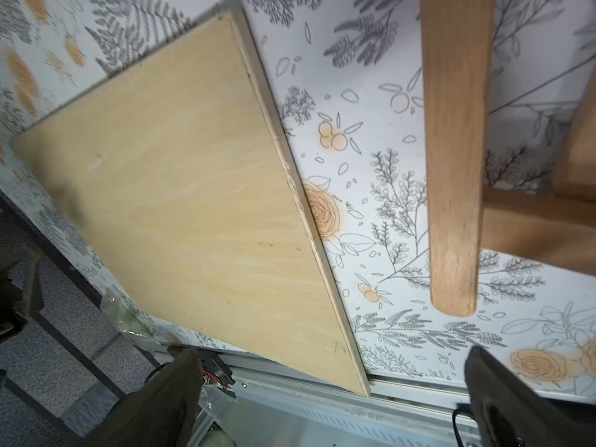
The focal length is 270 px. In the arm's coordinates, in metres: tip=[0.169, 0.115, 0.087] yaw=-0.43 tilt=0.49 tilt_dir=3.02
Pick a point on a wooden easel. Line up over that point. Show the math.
Wooden easel: pixel (577, 230)
Spot straight below the gripper: (396, 227)
Error right in the image ≈ 0.062 m
Error up in the image ≈ 0.042 m
Image right, in the arm's axes = (cos(yaw), sin(yaw)) = (cos(-0.43), sin(-0.43)) = (0.909, -0.417)
Image up, in the arm's axes = (-sin(yaw), cos(yaw)) = (0.417, 0.909)
Move = error right × image right + error up × image up = 0.062 × (0.909, -0.417) + 0.042 × (0.417, 0.909) = (0.074, 0.012) m
Target = tip + move = (0.169, 0.115) + (0.074, 0.012) = (0.243, 0.127) m
Length of the move = √(0.074² + 0.012²) = 0.075 m
Lined up before the move (within 0.02 m)? 0.075 ≥ 0.02, so no
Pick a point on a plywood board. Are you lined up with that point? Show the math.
Plywood board: pixel (164, 164)
Spot straight below the gripper: (396, 227)
Error right in the image ≈ -0.192 m
Error up in the image ≈ 0.000 m
Image right, in the arm's axes = (cos(yaw), sin(yaw)) = (cos(-0.43), sin(-0.43)) = (0.909, -0.417)
Image up, in the arm's axes = (-sin(yaw), cos(yaw)) = (0.417, 0.909)
Move = error right × image right + error up × image up = -0.192 × (0.909, -0.417) + 0.000 × (0.417, 0.909) = (-0.175, 0.080) m
Target = tip + move = (0.169, 0.115) + (-0.175, 0.080) = (-0.006, 0.195) m
Length of the move = √((-0.175)² + 0.080²) = 0.192 m
Lined up (within 0.02 m)? 0.192 ≥ 0.02, so no
